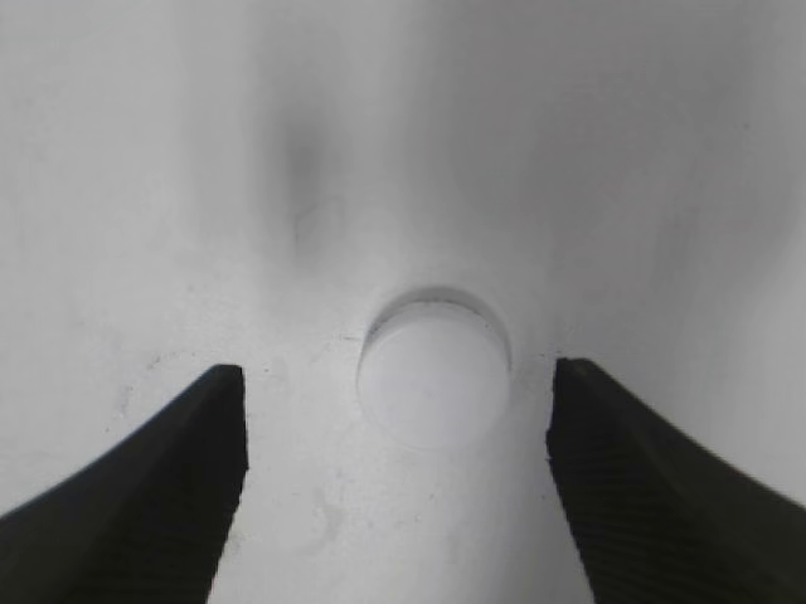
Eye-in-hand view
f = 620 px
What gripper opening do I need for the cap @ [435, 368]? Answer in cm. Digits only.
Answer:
4.0
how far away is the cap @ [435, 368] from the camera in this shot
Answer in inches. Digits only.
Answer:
6.4
